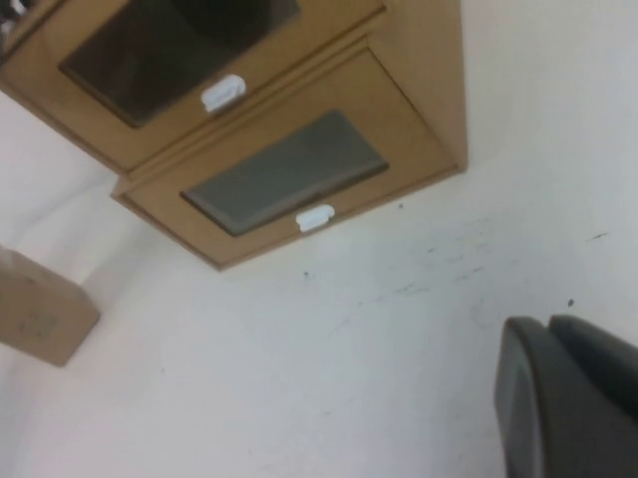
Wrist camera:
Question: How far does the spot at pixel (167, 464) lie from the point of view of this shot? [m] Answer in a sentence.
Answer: Measured from the camera, the spot at pixel (167, 464) is 0.521 m away.

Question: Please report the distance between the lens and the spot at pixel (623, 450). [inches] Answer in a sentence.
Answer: The distance from the camera to the spot at pixel (623, 450) is 2.8 in.

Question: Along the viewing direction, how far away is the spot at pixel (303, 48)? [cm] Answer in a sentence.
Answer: The depth of the spot at pixel (303, 48) is 40.9 cm.

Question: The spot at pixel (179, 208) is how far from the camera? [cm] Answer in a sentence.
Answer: The spot at pixel (179, 208) is at a depth of 56.1 cm.

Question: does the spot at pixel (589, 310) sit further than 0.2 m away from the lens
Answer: yes

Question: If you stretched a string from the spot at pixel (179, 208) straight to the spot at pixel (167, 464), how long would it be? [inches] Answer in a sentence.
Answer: Taking depth into account, the spot at pixel (179, 208) and the spot at pixel (167, 464) are 8.9 in apart.

